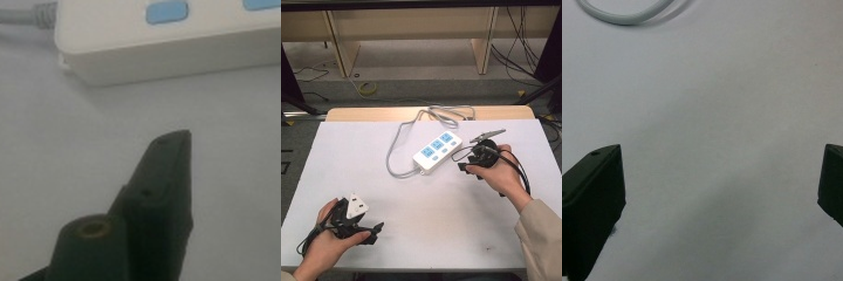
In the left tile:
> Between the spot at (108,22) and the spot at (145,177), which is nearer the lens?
The closer one is the spot at (145,177).
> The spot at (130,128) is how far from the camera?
The depth is 19.0 cm.
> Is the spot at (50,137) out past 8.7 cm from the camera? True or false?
True
